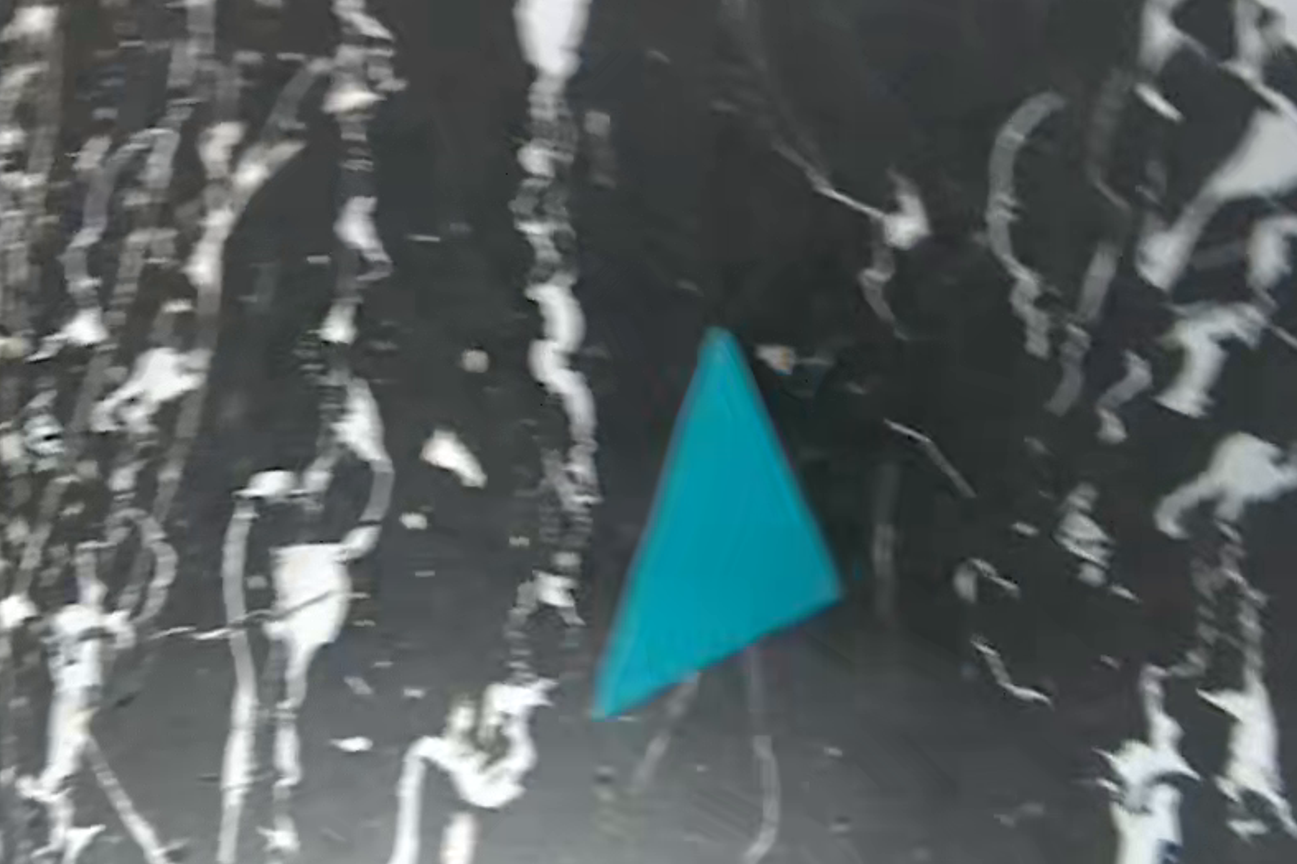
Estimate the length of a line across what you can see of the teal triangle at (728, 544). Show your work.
True span ≈ 2.9 cm
Edge pixels: (648, 519), (841, 580)
Span in pixels = √((841 - 648)² + (580 - 519)²) = 202 px
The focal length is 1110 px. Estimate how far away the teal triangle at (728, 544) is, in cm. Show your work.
Distance = focal length × true span / span in pixels = 1110 × 2.9 / 202 = 15.9 cm
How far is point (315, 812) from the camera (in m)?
0.200
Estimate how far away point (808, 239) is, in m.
0.191
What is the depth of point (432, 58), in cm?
20.5
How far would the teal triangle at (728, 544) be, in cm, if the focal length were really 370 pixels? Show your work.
Distance = focal length × true span / span in pixels = 370 × 2.9 / 202 = 5.3 cm
